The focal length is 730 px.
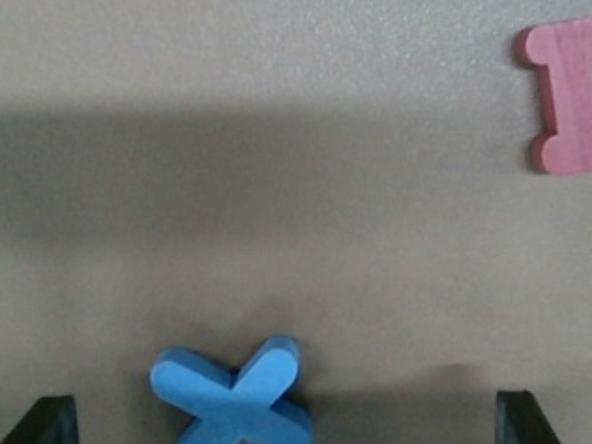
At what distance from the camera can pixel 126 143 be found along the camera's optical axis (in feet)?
0.514

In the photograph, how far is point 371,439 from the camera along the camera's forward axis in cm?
16.8

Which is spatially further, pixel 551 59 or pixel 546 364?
pixel 546 364

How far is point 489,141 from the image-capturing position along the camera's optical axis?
0.507 feet

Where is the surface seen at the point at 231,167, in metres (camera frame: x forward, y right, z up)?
(0.157, -0.014, 0.012)

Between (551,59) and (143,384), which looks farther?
(143,384)

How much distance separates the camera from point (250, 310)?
0.535 ft

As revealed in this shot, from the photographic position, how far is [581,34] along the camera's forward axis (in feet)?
0.467

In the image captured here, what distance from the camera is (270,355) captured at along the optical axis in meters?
0.157

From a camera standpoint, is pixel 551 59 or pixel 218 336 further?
pixel 218 336

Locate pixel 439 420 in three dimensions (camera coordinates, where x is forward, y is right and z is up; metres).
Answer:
(0.167, 0.032, -0.044)

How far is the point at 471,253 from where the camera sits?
15.9cm

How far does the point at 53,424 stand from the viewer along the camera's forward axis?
14.4cm

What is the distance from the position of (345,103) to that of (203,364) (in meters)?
0.064

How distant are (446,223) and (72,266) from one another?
3.23 inches

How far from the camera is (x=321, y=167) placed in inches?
6.17

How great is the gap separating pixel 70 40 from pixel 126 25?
1.2cm

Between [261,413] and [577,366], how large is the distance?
71mm

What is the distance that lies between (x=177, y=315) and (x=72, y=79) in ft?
0.183

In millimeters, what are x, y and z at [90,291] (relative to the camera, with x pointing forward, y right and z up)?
(163, -45, -15)

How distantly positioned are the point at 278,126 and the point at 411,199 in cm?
3.3
